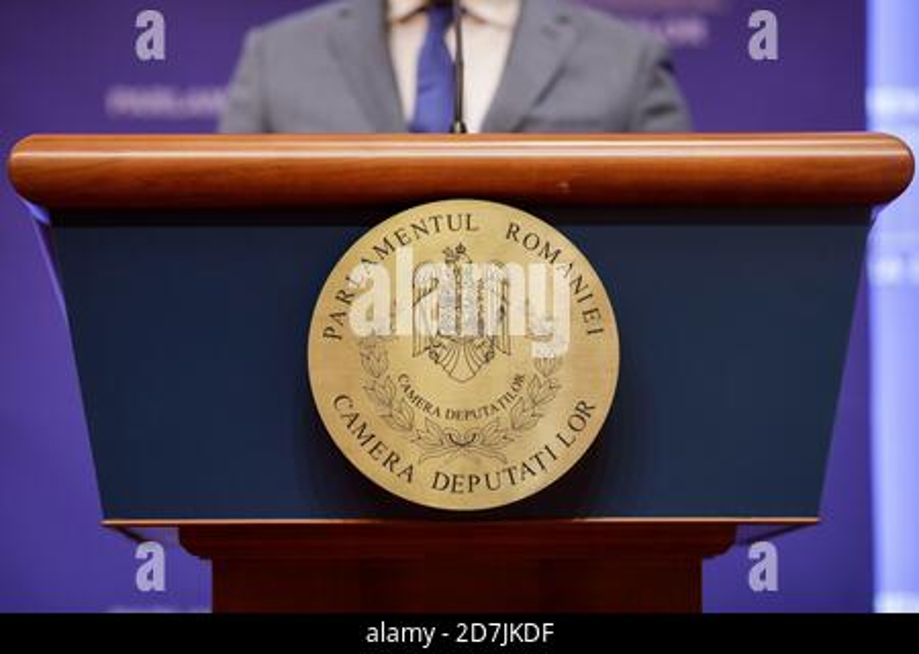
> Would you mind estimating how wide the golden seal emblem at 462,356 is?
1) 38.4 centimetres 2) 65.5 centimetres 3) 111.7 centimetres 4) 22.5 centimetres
4) 22.5 centimetres
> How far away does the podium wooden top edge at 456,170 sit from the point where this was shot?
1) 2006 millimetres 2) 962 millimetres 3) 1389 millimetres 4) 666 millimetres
3) 1389 millimetres
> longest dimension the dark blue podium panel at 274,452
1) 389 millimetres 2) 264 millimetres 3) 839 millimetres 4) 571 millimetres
4) 571 millimetres
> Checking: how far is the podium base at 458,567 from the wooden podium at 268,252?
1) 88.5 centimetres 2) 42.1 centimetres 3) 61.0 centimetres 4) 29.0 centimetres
4) 29.0 centimetres
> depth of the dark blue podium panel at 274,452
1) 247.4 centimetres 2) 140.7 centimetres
2) 140.7 centimetres
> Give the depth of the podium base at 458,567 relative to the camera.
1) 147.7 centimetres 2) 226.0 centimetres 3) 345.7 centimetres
1) 147.7 centimetres
